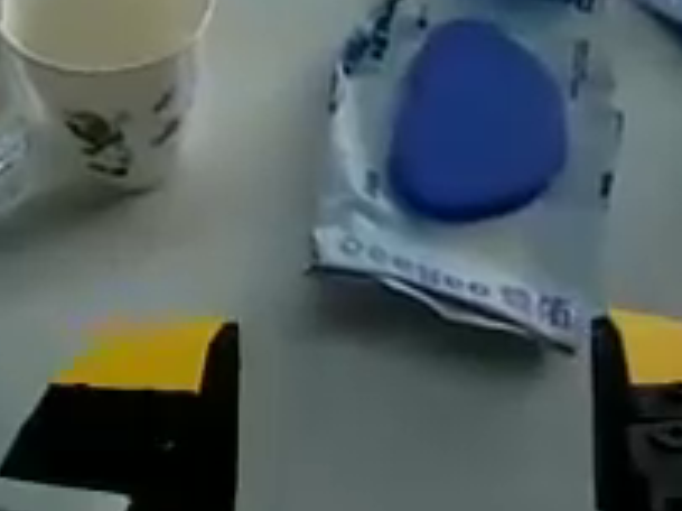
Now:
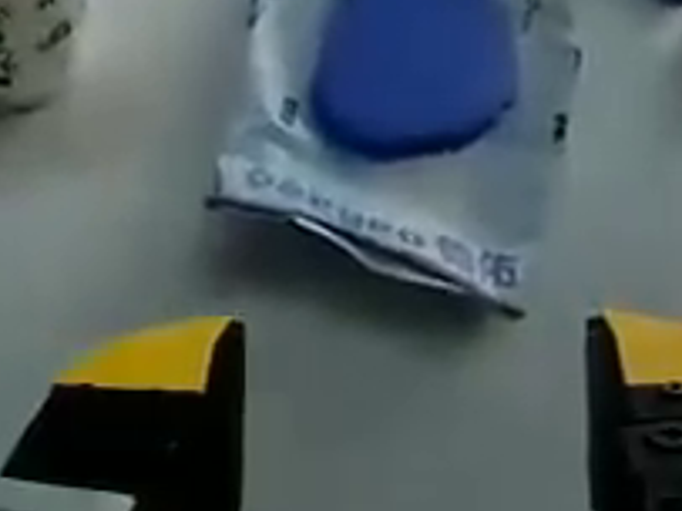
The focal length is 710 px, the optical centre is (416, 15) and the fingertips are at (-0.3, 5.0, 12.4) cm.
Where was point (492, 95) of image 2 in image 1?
[545, 160]
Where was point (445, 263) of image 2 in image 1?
[508, 309]
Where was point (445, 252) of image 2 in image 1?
[508, 299]
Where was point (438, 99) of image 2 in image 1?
[499, 166]
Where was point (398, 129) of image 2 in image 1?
[465, 195]
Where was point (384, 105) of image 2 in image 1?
[453, 175]
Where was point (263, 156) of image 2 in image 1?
[353, 226]
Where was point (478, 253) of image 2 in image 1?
[537, 298]
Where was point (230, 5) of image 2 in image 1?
[310, 90]
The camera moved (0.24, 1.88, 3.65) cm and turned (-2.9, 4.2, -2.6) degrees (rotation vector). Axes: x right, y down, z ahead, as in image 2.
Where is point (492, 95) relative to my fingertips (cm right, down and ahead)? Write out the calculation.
In image 1: (545, 160)
Lens distortion: too large to triangulate
Estimated depth: about 26.2 cm
Right of the camera = (x - centre x) * depth / focal length = (492 - 416) * 26.2 / 710 = 2.8 cm
Down from the camera = (y - centre y) * depth / focal length = (95 - 15) * 26.2 / 710 = 3.0 cm
Offset = (right, down, depth) - fingertips = (2.8, 3.0, 26.2) - (-0.3, 5.0, 12.4) = (3.1, -2.0, 13.8) cm
Would the fingertips close on that exact spot? no
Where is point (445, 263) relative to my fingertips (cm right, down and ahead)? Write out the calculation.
In image 1: (508, 309)
Lens distortion: too large to triangulate
Estimated depth: about 19.8 cm
Right of the camera: about 0.8 cm
Down from the camera: about 7.2 cm
Offset = (right, down, depth) - fingertips = (0.8, 7.2, 19.8) - (-0.3, 5.0, 12.4) = (1.1, 2.2, 7.4) cm
Would the fingertips close on that exact spot? no
